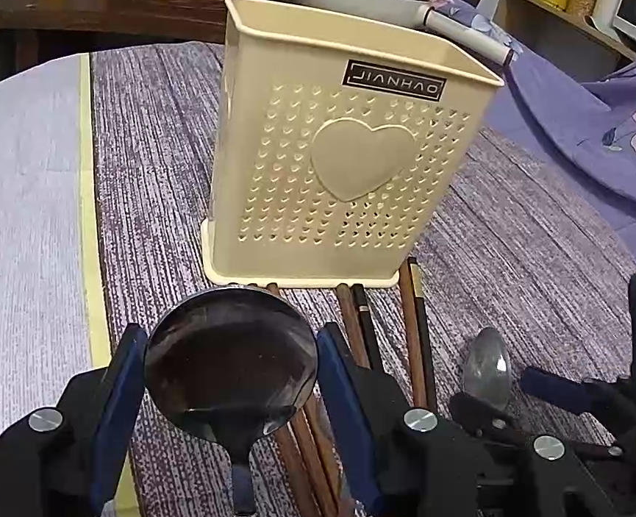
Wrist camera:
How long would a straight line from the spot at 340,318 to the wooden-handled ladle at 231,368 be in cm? Around 17.2 centimeters
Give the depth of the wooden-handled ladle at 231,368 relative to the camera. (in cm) Around 10.7 centimeters
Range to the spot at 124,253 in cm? Around 26.0 centimeters
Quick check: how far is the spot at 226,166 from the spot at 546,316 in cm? Around 27.4 centimeters
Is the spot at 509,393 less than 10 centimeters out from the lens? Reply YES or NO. NO
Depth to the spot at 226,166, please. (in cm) Around 21.6 centimeters
